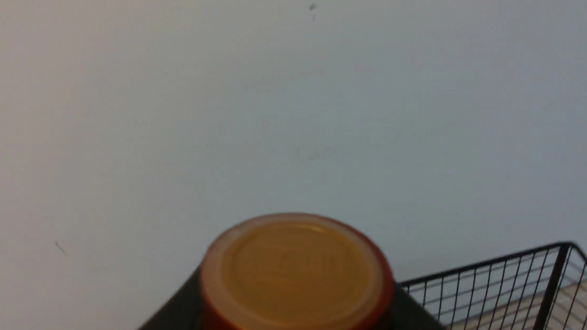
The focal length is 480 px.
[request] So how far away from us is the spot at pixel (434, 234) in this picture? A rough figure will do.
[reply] The camera is 53 centimetres from the spot at pixel (434, 234).
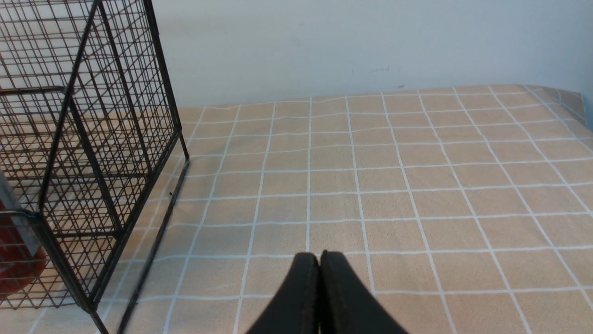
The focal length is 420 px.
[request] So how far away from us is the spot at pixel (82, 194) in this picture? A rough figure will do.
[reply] The camera is 43 centimetres from the spot at pixel (82, 194).
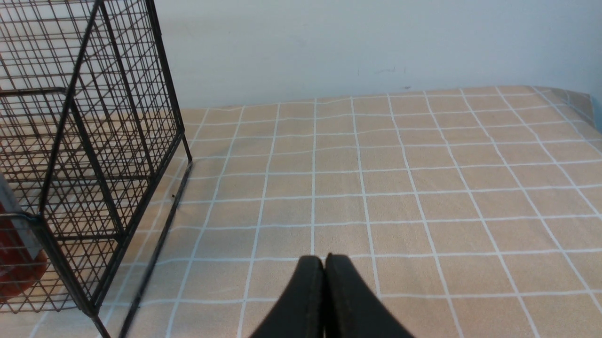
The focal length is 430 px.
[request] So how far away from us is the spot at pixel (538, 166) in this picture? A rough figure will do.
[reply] The camera is 44 centimetres from the spot at pixel (538, 166).
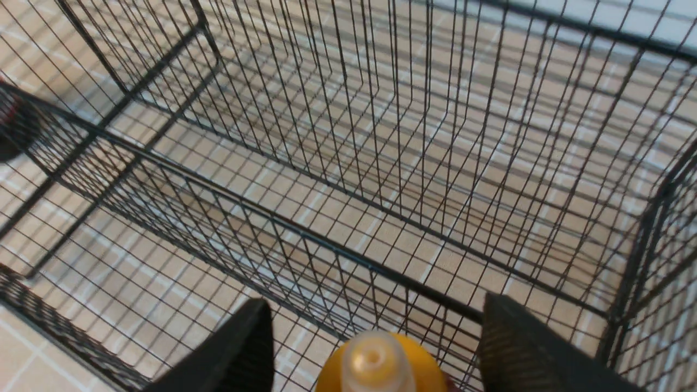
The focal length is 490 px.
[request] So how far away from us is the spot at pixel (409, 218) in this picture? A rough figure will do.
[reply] The camera is 36 centimetres from the spot at pixel (409, 218).
